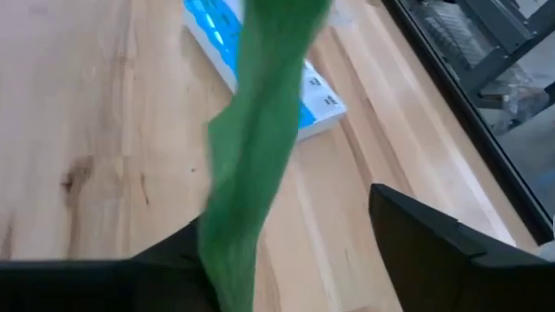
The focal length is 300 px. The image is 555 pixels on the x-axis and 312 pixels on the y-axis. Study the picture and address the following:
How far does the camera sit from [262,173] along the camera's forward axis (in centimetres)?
5.9

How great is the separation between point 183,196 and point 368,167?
7.31 inches

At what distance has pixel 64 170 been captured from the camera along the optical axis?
0.216 m

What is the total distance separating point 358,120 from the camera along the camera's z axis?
1.141ft

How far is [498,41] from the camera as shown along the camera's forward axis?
3.568ft

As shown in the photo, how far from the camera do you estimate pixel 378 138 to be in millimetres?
343

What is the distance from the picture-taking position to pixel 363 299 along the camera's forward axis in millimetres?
237

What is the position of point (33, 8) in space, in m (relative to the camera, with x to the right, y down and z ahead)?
(-0.227, -0.137, 0.282)

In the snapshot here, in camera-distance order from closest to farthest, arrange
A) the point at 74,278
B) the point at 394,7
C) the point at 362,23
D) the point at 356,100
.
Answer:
the point at 74,278, the point at 356,100, the point at 362,23, the point at 394,7

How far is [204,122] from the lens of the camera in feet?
0.909

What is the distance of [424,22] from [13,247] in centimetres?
165.1

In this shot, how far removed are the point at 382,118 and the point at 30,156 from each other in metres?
0.339

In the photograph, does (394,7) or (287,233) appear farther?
(394,7)

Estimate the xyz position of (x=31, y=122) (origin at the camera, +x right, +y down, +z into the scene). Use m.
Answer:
(-0.183, -0.025, 0.226)

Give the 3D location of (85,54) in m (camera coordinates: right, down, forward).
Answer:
(-0.173, -0.091, 0.274)

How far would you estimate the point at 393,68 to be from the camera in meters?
0.433

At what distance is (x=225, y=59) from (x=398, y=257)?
24.8 centimetres

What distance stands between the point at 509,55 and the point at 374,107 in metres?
1.045

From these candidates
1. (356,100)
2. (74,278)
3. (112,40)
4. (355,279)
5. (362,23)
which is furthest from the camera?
(362,23)

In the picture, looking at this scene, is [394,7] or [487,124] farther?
[394,7]

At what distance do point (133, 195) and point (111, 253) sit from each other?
0.042 meters

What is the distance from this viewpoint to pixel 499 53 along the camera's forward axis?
1.108 metres

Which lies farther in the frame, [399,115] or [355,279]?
[399,115]
